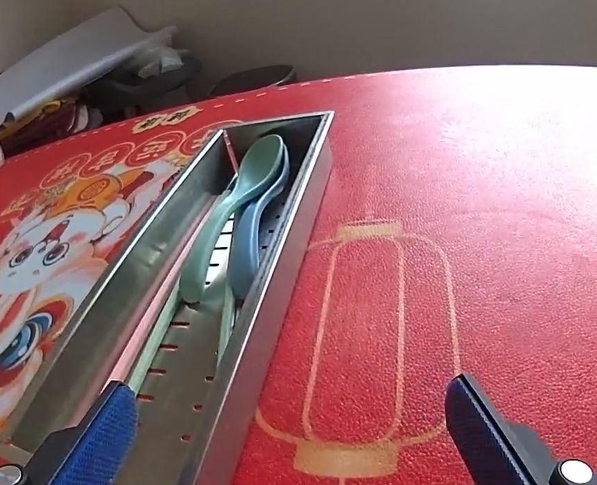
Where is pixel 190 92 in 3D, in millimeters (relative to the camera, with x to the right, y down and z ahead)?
(-328, -464, 1241)

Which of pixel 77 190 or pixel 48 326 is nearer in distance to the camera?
pixel 48 326

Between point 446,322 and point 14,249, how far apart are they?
385mm

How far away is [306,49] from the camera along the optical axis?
1.158 meters

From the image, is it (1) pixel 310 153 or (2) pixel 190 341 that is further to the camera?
(1) pixel 310 153

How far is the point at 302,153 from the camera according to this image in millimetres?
322

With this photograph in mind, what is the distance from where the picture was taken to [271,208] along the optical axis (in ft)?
0.920

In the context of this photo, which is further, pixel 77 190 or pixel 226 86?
pixel 226 86

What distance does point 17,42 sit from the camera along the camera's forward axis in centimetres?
98.8

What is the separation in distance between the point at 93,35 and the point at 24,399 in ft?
4.066

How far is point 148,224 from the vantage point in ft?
0.785

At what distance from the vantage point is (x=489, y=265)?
210 millimetres

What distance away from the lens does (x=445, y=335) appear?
0.182 metres

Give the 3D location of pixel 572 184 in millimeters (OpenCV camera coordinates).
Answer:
(186, -42, 249)

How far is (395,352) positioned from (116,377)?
13.6 centimetres

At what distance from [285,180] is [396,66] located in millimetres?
1010

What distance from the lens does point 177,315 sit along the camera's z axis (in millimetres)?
229

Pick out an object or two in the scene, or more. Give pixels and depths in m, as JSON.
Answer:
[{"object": "red printed tablecloth", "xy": [573, 243], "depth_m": 0.207}, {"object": "steel tray", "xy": [252, 313], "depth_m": 0.162}]
